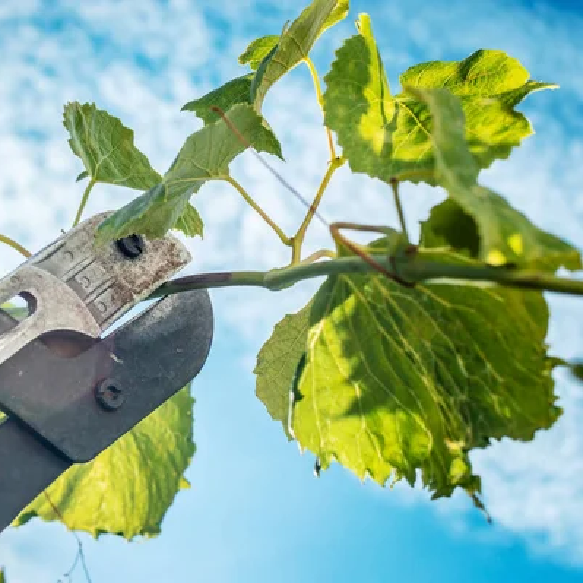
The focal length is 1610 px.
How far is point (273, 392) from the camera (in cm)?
60.2
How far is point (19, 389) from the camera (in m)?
0.56
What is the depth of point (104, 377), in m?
0.57
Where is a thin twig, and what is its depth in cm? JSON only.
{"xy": [320, 101], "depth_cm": 57.8}
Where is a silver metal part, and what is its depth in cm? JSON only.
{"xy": [66, 292], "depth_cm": 55.9}
